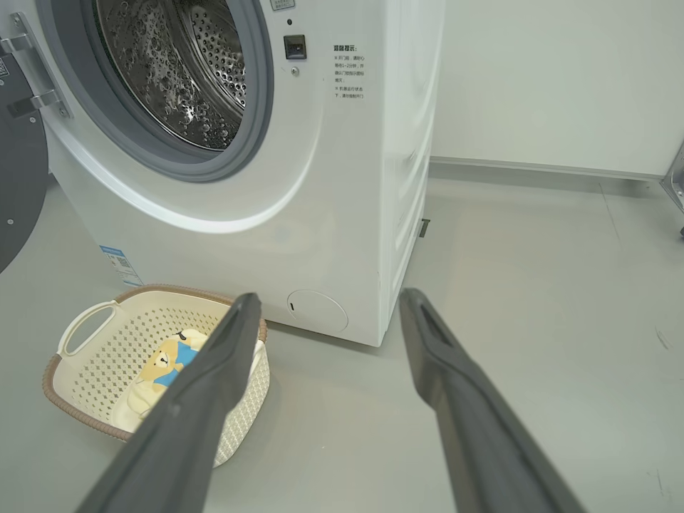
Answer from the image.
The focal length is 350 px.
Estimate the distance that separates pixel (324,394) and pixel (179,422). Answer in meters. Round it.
0.54 meters or so.

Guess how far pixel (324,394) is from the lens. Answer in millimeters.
Approximately 572 millimeters.

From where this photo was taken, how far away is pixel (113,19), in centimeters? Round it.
49 centimeters.

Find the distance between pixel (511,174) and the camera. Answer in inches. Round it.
I'd say 42 inches.

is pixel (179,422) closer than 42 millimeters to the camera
No.

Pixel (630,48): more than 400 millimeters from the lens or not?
Yes.

